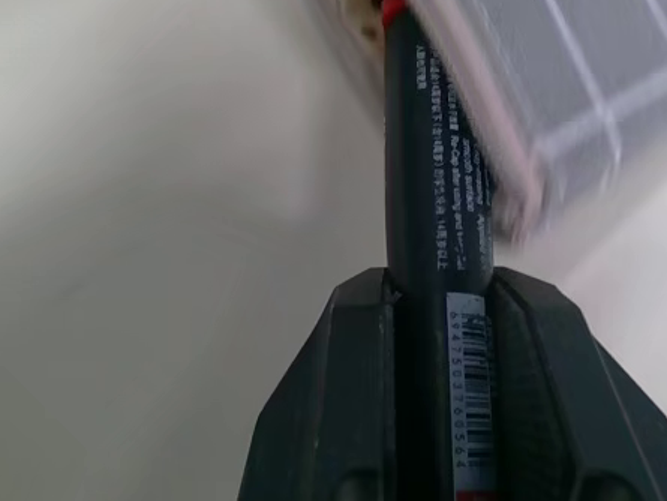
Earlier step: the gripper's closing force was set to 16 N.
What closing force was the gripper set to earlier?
The gripper's closing force was set to 16 N.
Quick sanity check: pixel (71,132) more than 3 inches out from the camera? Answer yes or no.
Yes.
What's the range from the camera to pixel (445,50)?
3.7 inches.
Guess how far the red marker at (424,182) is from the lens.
3.6 inches.
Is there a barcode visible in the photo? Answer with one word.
Yes
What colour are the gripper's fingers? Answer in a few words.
Black or dark grey
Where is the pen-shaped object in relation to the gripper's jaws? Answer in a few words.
Between the two jaws
